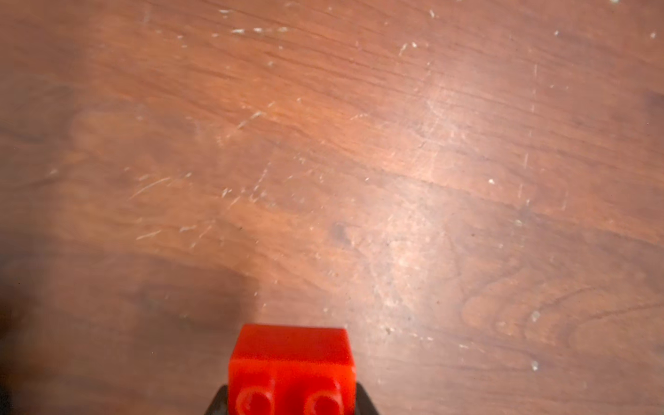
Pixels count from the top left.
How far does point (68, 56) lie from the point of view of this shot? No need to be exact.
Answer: 0.12 m or so.
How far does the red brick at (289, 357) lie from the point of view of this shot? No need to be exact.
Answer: 0.08 m or so.
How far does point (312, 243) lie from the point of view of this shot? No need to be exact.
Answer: 0.15 m or so.
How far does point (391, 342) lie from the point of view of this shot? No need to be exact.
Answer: 0.16 m or so.
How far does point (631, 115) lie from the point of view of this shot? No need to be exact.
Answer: 0.18 m or so.
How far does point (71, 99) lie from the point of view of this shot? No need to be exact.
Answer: 0.12 m or so.
